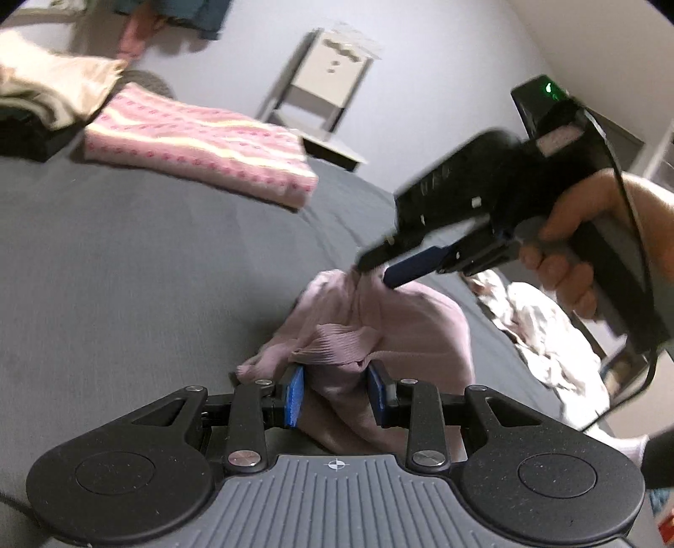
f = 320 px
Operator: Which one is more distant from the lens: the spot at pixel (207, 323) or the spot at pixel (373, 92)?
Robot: The spot at pixel (373, 92)
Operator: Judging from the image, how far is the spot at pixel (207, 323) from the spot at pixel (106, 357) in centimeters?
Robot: 6.9 cm
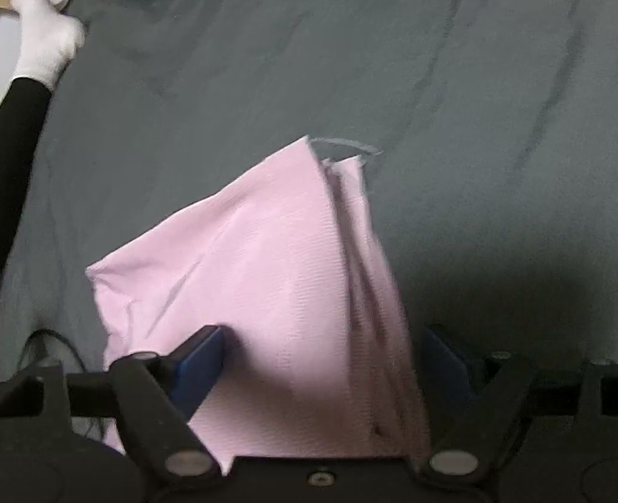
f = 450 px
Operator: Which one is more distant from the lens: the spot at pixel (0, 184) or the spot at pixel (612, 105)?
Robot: The spot at pixel (0, 184)
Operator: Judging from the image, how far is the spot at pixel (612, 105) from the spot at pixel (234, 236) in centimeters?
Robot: 15.7 cm
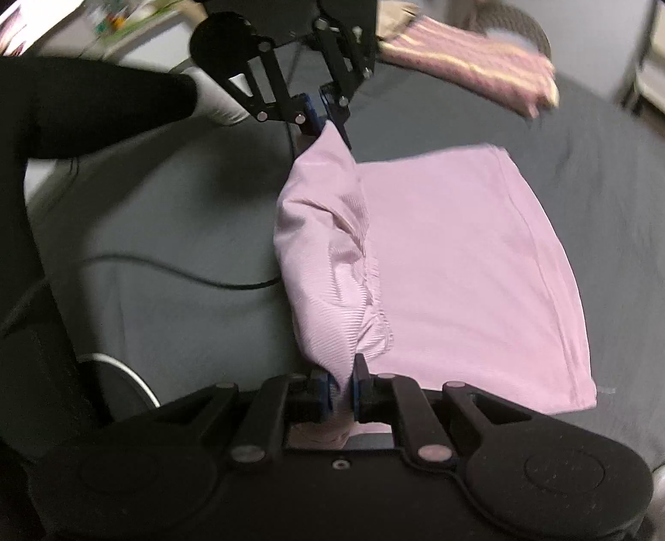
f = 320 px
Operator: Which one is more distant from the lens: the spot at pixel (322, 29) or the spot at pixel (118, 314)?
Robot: The spot at pixel (118, 314)
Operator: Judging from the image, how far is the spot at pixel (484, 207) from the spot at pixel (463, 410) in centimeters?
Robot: 26.0 cm
